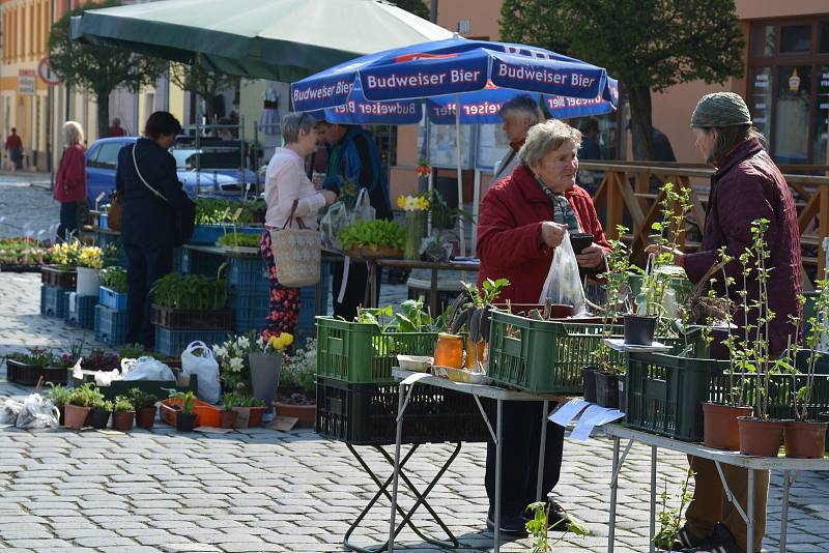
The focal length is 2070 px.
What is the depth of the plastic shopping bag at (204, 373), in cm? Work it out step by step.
Opposite edges: (189, 344), (217, 404)
Real size ≈ 41.8 cm
Size in pixels = √((217 - 189)² + (404 - 344)²) = 66 px
Distance from the camera = focal length · real size / size in pixels = 2070 · 41.8 / 66 = 1311.0 cm
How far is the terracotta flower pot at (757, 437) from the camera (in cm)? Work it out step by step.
Opposite edges: (739, 435), (781, 435)
Real size ≈ 12.6 cm
Size in pixels = 781 - 739 = 42 px
Distance from the camera = focal length · real size / size in pixels = 2070 · 12.6 / 42 = 621.0 cm
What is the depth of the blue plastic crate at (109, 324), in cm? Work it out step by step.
Opposite edges: (109, 307), (109, 345)
Real size ≈ 31.0 cm
Size in pixels = 345 - 307 = 38 px
Distance from the camera = focal length · real size / size in pixels = 2070 · 31.0 / 38 = 1688.7 cm
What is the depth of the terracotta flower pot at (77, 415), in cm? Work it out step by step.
Opposite edges: (64, 415), (88, 415)
Real size ≈ 14.3 cm
Size in pixels = 88 - 64 = 24 px
Distance from the camera = focal length · real size / size in pixels = 2070 · 14.3 / 24 = 1233.4 cm
